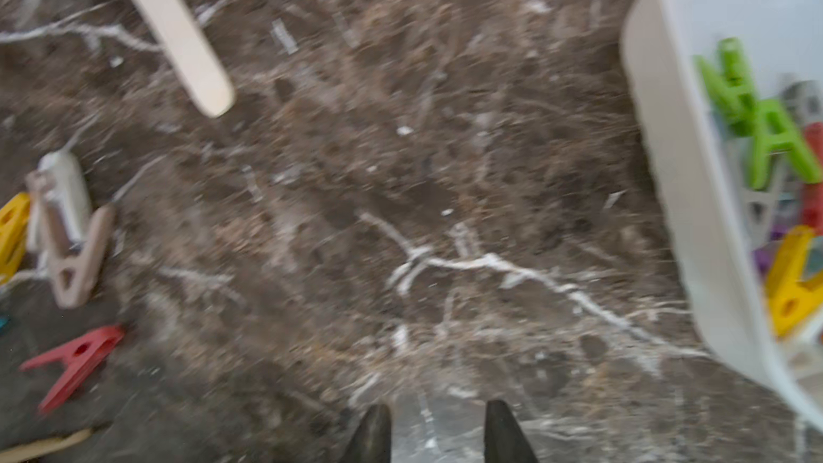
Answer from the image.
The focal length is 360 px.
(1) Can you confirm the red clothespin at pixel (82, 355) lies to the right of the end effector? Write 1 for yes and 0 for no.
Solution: 0
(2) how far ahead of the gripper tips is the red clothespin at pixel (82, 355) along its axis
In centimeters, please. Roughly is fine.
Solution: 9 cm
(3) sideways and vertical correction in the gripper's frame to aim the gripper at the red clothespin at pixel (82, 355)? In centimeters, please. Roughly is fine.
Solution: left by 21 cm; down by 7 cm
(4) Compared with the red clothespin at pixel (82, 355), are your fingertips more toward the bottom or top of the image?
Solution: bottom
